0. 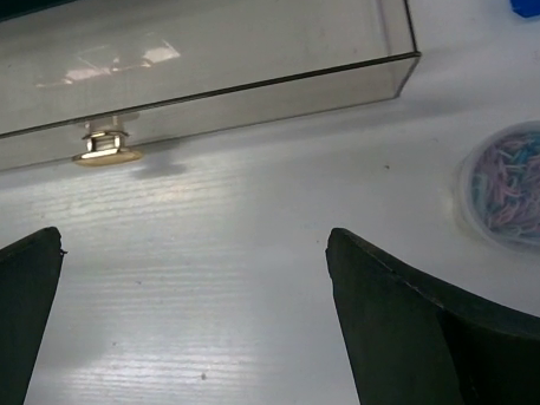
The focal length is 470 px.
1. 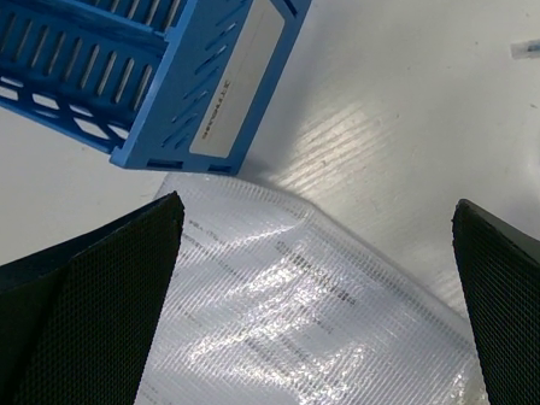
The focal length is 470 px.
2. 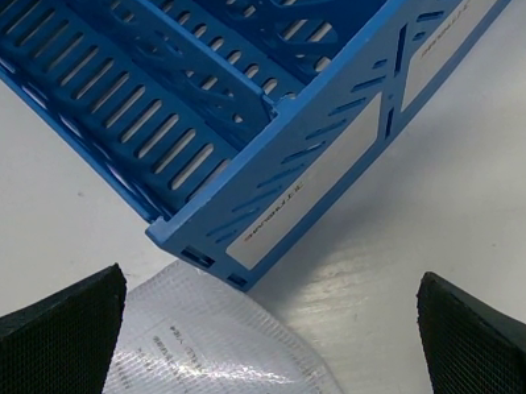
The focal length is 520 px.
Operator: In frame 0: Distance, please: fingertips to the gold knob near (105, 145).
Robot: 12.8 cm
